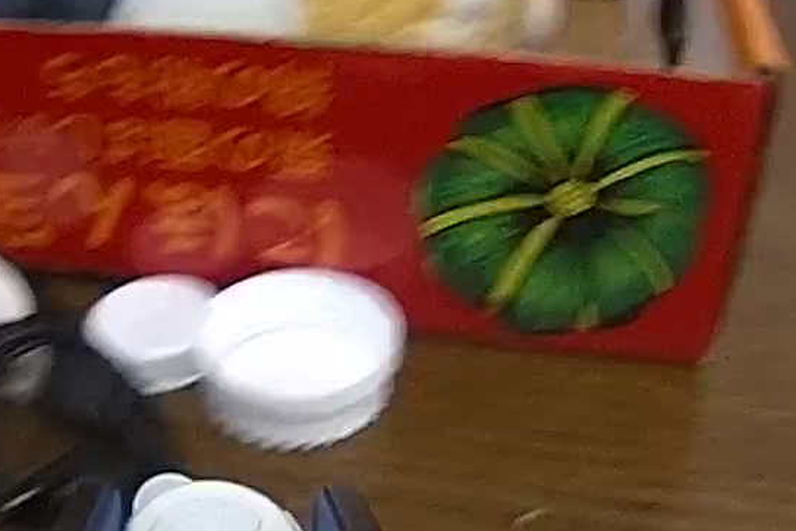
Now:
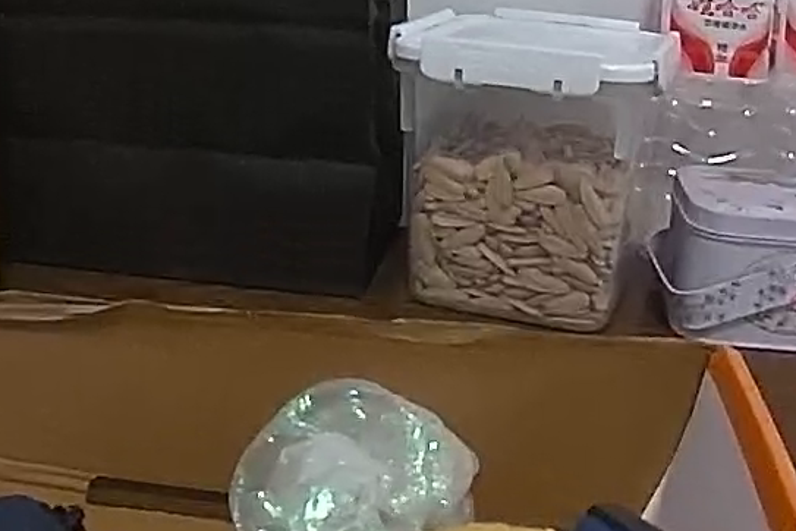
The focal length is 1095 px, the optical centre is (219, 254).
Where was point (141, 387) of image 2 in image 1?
out of view
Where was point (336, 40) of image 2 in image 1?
out of view
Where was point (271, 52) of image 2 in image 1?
out of view
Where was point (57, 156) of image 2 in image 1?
out of view
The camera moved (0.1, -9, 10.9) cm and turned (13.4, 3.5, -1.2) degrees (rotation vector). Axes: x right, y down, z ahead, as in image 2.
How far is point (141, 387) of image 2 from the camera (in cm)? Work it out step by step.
Match in image 1: out of view, so can't triangulate
Depth by eye ≈ 34.0 cm
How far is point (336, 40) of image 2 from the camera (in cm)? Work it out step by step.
Match in image 1: out of view, so can't triangulate
Depth by eye ≈ 48.3 cm
